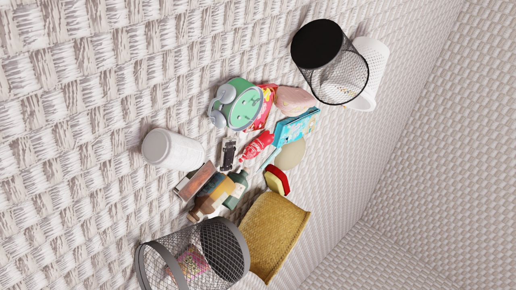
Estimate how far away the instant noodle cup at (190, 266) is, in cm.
113.0
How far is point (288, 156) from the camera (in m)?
1.329
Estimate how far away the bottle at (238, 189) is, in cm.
111.3
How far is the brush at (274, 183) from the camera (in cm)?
133.1
